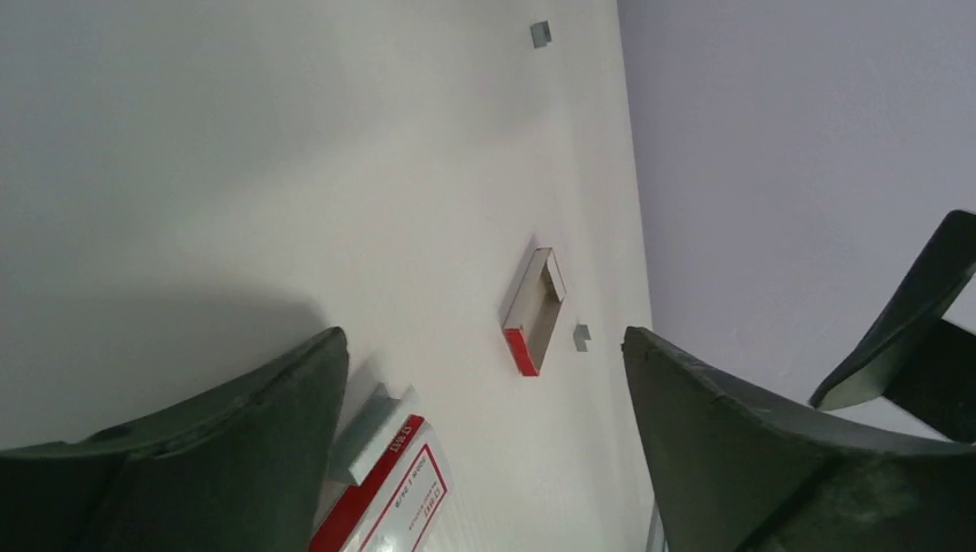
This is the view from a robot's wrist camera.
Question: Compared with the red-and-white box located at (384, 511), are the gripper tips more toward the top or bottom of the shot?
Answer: top

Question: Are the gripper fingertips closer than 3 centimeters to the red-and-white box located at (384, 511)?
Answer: no

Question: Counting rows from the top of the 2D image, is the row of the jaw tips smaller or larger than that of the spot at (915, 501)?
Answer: smaller

